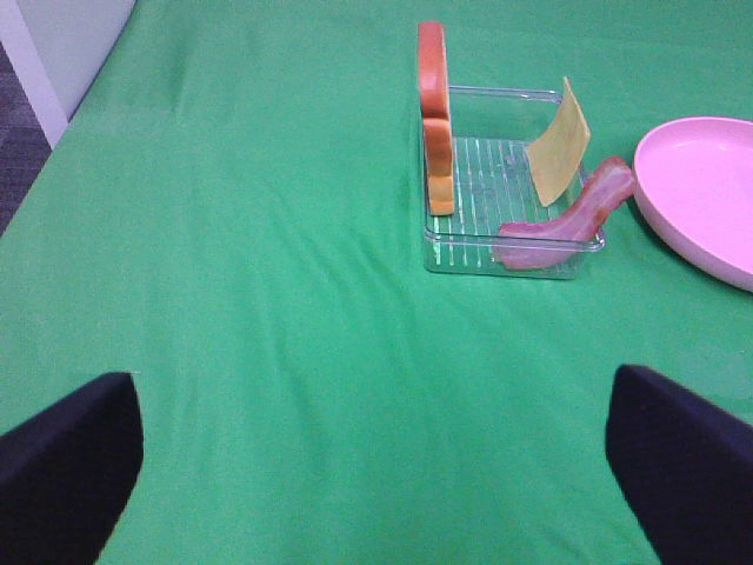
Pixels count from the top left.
The along-axis distance from the fingertips to the bacon at x=610, y=185 works out to 12 inches.
The left/right displacement of the bacon at x=610, y=185 relative to the tool tip is 7 inches right.
